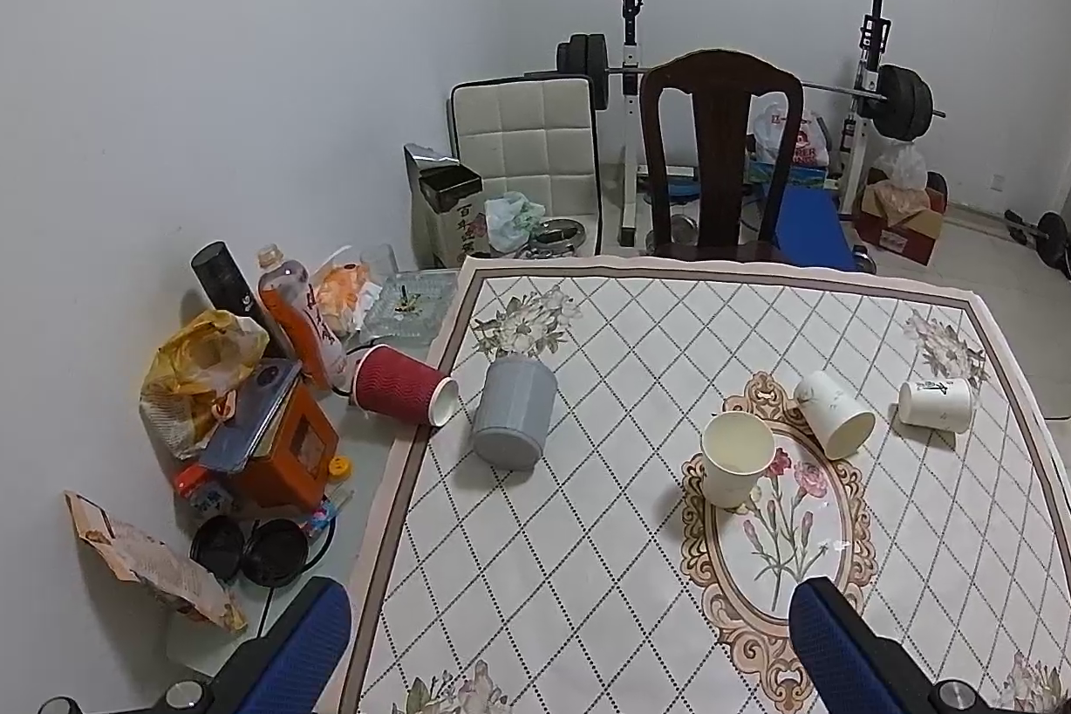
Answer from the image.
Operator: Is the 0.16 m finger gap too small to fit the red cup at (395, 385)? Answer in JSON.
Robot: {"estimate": false}
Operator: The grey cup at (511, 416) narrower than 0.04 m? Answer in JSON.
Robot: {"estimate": false}
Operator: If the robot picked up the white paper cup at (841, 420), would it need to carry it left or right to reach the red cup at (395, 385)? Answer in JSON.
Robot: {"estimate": "left"}
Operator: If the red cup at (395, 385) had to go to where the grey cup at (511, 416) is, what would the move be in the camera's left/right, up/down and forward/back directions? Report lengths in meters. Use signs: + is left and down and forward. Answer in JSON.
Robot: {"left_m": -0.144, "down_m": 0.038, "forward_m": -0.055}
